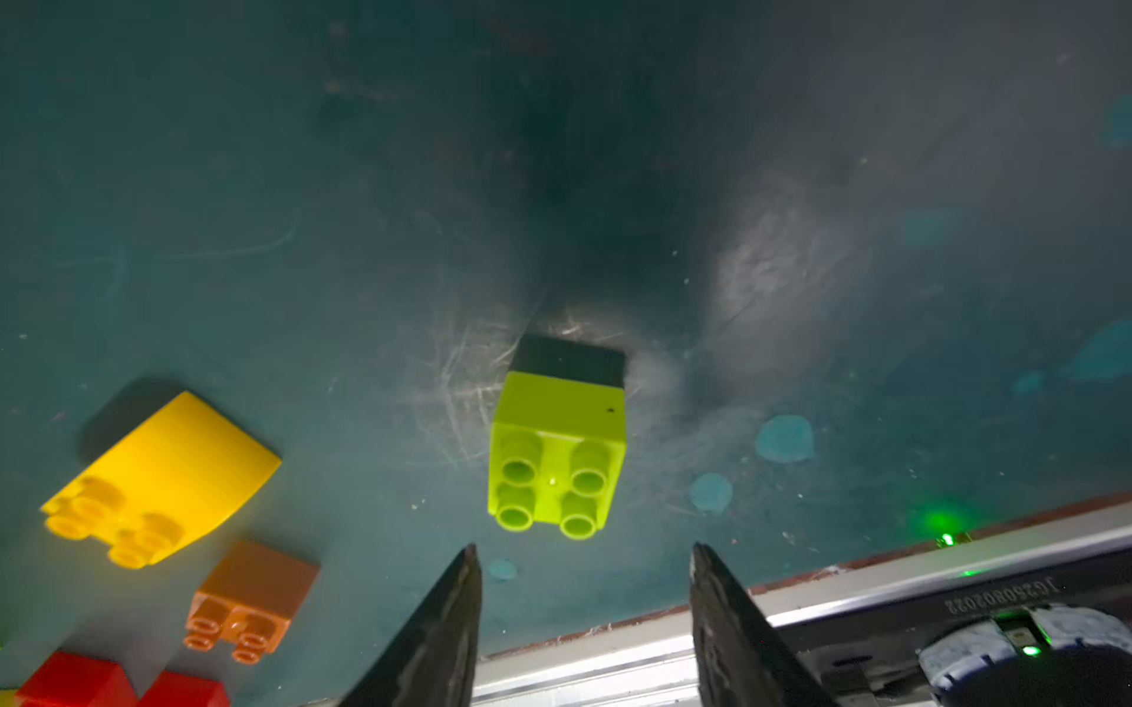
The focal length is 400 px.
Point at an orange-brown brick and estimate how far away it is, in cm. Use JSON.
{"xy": [249, 597], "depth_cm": 14.5}
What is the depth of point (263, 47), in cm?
7.3
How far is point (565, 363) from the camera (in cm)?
10.5
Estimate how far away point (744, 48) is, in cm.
7.0
